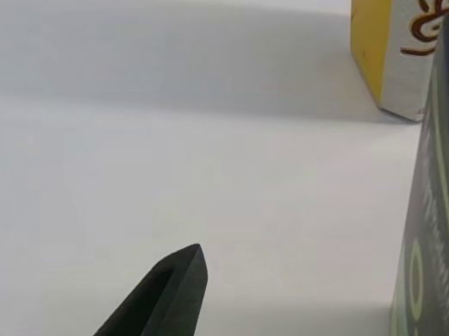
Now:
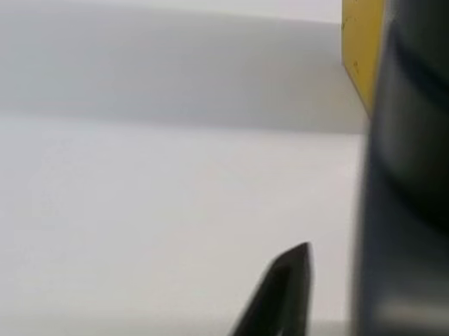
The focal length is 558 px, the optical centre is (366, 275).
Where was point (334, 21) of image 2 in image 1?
[344, 12]
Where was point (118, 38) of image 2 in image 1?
[133, 26]
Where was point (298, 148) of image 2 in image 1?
[308, 135]
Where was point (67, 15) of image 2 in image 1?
[84, 4]
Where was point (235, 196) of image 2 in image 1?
[247, 179]
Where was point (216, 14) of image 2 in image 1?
[229, 4]
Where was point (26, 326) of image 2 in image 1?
[47, 300]
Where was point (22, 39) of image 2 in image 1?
[41, 26]
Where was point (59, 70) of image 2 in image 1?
[77, 56]
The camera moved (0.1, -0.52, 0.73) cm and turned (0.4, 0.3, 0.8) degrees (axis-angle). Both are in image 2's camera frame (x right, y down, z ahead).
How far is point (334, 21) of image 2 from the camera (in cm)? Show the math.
Match in image 1: (344, 12)
Lens distortion: small
Corrected for the turn = (344, 12) rotated by (-0.4, -0.3, -0.8) degrees = (338, 17)
Parallax in x = 338 - 334 = 4 px, too small to triangulate
Depth by eye ≈ 27.8 cm
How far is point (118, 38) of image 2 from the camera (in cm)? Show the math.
Match in image 1: (133, 26)
Lens distortion: small
Corrected for the turn = (133, 26) rotated by (-0.4, -0.3, -0.8) degrees = (127, 33)
Parallax in x = 127 - 118 = 9 px, too small to triangulate
Depth by eye ≈ 25.7 cm
